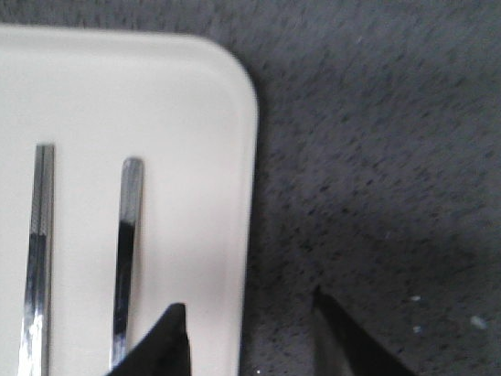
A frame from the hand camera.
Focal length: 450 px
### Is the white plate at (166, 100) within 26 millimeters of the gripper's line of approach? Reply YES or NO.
NO.

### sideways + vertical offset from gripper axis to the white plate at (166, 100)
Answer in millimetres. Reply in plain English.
Move 39 millimeters to the left and 44 millimeters up.

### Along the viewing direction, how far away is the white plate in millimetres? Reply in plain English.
It's about 212 millimeters away.

